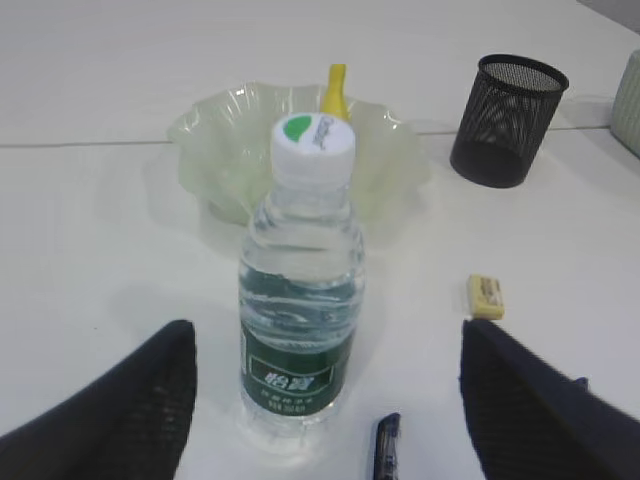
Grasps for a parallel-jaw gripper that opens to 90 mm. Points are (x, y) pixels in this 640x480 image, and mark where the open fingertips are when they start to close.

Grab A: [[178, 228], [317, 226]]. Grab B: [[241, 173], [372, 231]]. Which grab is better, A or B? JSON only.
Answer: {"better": "B", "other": "finger_hits_object"}

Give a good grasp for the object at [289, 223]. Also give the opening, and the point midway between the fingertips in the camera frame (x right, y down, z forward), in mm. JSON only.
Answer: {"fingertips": [[239, 200], [374, 216]], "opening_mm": 54, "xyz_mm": [-6, -6, 196]}

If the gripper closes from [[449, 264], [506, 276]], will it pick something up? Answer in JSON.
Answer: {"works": false, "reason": "misses"}

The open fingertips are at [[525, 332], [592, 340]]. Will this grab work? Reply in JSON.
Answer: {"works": false, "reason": "misses"}

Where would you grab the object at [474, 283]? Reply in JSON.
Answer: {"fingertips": [[453, 296], [511, 304]]}

